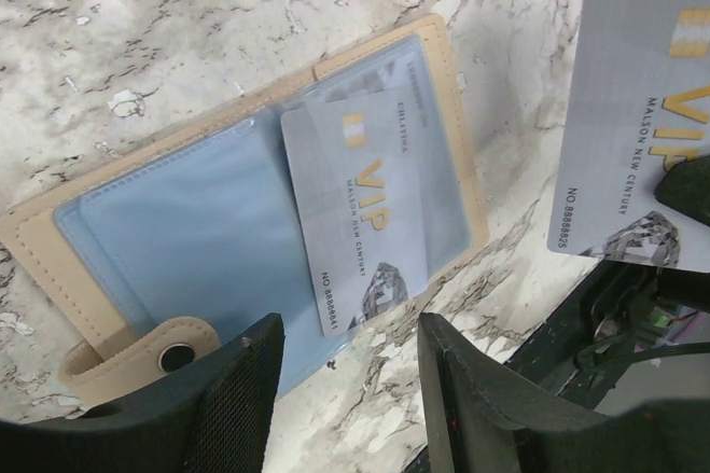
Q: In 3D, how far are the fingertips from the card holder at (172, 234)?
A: 60mm.
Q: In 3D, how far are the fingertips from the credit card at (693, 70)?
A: 117mm.
